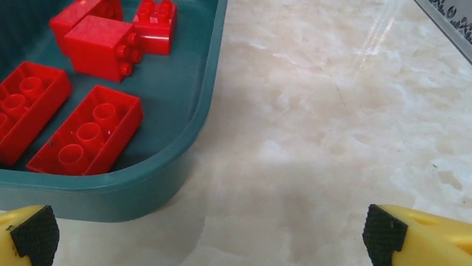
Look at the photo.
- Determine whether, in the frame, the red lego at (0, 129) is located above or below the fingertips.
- above
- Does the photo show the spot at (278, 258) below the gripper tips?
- yes
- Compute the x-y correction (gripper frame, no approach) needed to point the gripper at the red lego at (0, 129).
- 120 mm to the left, 20 mm down
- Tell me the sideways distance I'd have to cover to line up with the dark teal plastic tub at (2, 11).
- 143 mm to the left
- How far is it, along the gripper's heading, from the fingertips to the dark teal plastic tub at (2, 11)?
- 153 mm
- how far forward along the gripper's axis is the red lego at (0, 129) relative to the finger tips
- 87 mm
